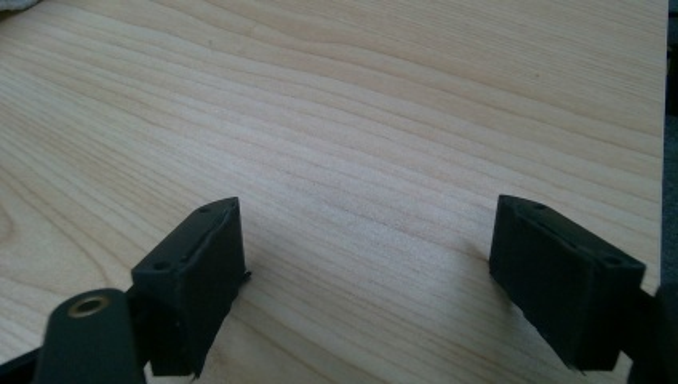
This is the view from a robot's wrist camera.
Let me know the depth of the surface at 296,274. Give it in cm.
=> 10.5 cm
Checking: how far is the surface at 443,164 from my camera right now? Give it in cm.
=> 12.4 cm
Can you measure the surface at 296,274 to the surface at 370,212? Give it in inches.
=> 1.2 in
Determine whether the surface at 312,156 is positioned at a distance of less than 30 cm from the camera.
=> yes
